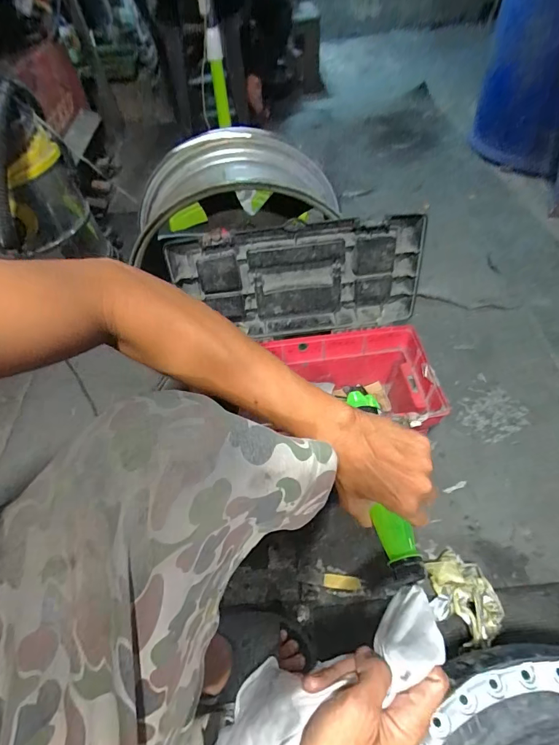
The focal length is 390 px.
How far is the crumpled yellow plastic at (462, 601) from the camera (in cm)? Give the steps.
Opposite edges: (431, 560), (490, 645)
Physical span ≈ 15.5 cm
Span in the image = √((490 − 431)² + (645 − 560)²) = 103 px
Distance = focal length × physical span ÷ span in the image = 390 × 15.5 ÷ 103 = 58.7 cm
